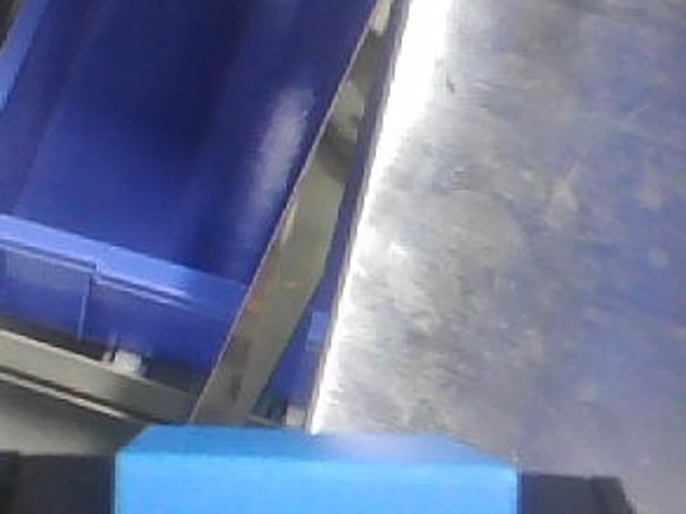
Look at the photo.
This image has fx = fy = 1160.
Looking through the camera, the spot at pixel (576, 210) is about 0.355 m away.
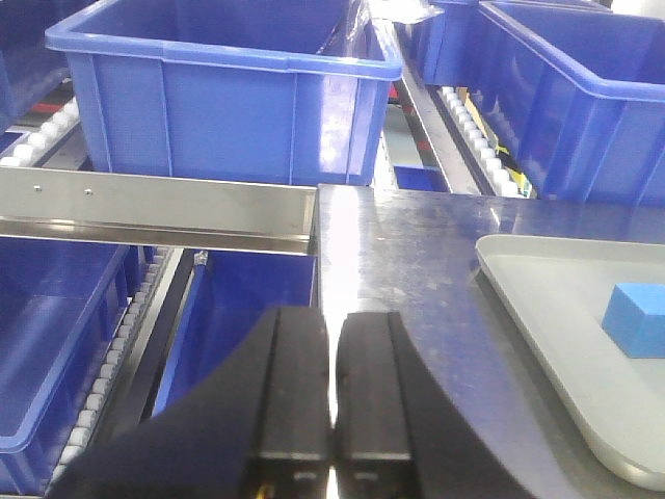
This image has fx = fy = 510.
Looking through the camera, the spot at pixel (611, 469) is about 0.255 m away.
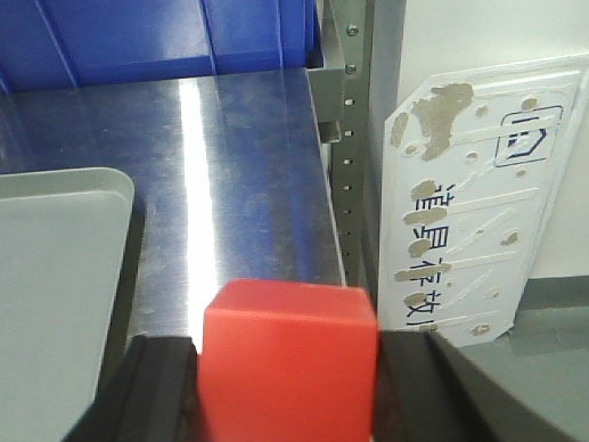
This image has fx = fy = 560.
Looking through the camera, the spot at pixel (393, 318) is about 1.111 m away.
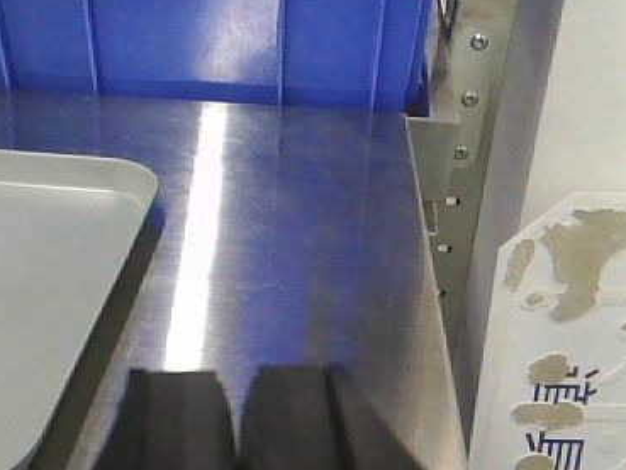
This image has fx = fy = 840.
Looking through the camera, the spot at pixel (287, 375) is about 0.110 m away.
